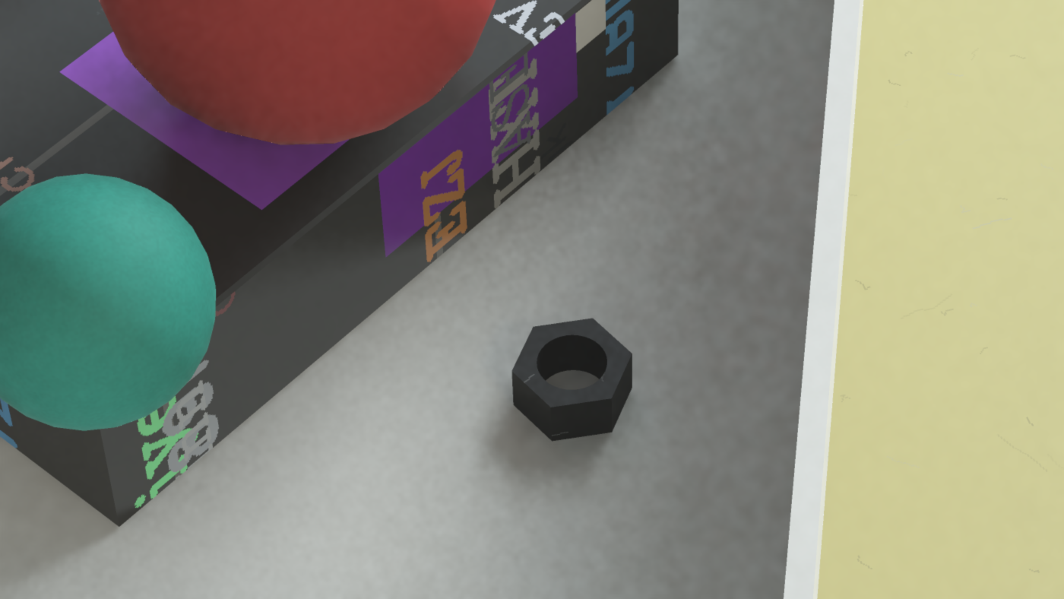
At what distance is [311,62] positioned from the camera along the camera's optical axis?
0.580 meters

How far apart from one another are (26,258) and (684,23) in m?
0.185

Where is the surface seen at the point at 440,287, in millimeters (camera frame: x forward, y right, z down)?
(652, -17, -2)

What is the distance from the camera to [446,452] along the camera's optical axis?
0.626 m

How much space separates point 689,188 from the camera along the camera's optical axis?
66.6 centimetres

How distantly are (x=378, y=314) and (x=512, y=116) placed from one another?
0.045 meters

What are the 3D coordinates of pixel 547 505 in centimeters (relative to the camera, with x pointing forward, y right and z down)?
(61.8, 0.3, 3.7)

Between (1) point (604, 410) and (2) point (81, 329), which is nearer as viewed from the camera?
(2) point (81, 329)

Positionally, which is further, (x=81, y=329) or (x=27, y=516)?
(x=27, y=516)

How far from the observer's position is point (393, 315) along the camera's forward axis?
648 millimetres

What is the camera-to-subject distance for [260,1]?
1.880ft

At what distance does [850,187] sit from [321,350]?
110 millimetres

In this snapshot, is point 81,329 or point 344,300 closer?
point 81,329

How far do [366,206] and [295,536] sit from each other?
2.41 inches

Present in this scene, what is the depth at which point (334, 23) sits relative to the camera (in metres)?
0.575

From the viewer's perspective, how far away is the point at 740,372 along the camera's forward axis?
2.089 feet

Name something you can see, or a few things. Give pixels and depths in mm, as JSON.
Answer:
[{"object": "ball", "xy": [99, 302], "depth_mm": 555}]

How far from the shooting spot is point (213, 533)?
616 mm
